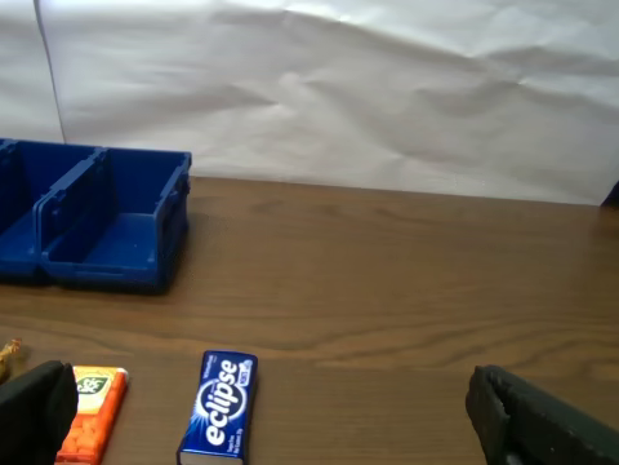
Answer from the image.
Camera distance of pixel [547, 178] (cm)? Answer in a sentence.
In this image, the depth of pixel [547, 178] is roughly 65.2 cm.
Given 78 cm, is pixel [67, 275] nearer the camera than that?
yes
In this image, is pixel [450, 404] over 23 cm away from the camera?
yes
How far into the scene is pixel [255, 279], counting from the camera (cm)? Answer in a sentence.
The camera sees pixel [255, 279] at a depth of 40.9 cm.
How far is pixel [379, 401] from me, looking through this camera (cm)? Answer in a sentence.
The estimated depth of pixel [379, 401] from the camera is 30.1 cm.
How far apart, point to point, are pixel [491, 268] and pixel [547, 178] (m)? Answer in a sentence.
Going straight from pixel [491, 268] to pixel [547, 178] covers 0.255 m.
